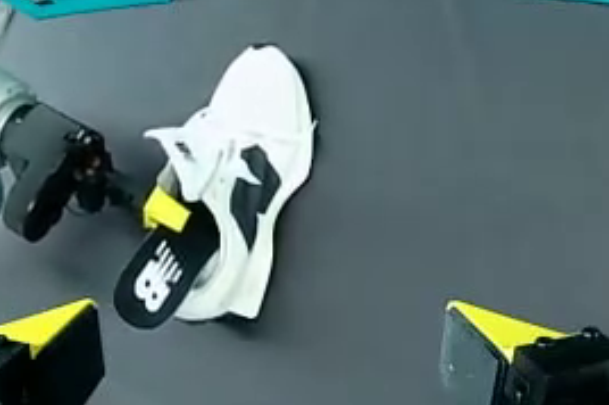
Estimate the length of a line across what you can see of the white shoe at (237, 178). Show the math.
True size ≈ 24.2 cm
Edge pixels: (221, 78), (259, 307)
Size in the image = √((259 − 221)² + (307 − 78)²) = 232 px
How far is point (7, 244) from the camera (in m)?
0.69
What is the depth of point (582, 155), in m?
0.37
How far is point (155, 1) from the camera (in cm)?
66.6
